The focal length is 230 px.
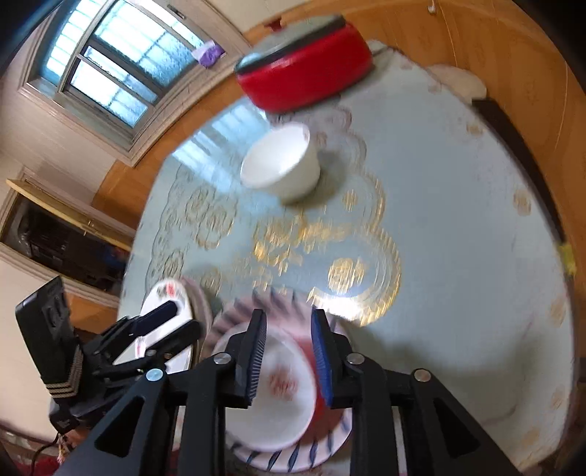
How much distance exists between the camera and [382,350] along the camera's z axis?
183 millimetres

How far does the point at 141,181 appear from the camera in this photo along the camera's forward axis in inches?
66.95

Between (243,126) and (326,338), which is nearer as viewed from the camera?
(326,338)

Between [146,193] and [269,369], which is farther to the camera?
[146,193]

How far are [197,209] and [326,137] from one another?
0.306m

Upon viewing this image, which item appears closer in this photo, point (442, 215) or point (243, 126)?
point (442, 215)

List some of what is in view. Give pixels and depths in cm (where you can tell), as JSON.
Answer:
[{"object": "small white bowl", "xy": [271, 399], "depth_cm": 18.7}, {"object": "blue-striped plate", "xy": [293, 456]}]

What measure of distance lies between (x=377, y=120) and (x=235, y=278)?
1.079 ft

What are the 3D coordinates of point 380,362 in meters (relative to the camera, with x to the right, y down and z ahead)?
(0.085, 0.099, 0.179)

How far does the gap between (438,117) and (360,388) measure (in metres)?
0.359

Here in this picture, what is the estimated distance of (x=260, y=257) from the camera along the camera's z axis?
30.8 cm

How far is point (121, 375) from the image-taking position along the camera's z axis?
104 millimetres

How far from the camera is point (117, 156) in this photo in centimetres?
135.9

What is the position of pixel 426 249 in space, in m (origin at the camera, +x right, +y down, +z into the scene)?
(0.137, -0.006, 0.193)

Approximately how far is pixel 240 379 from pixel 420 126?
1.163ft

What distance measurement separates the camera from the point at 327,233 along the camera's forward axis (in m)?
0.265

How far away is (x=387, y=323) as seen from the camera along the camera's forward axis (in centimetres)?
19.0

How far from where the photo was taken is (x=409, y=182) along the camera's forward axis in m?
0.227
